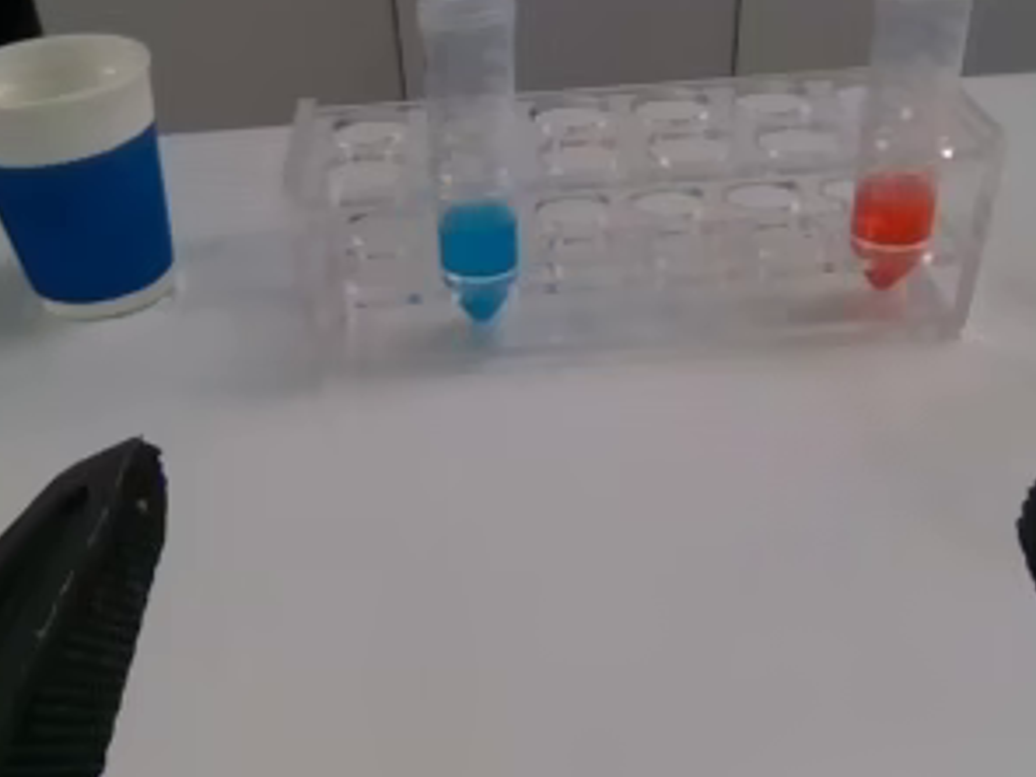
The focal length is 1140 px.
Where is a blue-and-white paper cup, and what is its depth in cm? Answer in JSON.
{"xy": [54, 110], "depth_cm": 39.5}
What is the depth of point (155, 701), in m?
0.300
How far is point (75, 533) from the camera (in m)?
0.098
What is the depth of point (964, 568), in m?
0.319
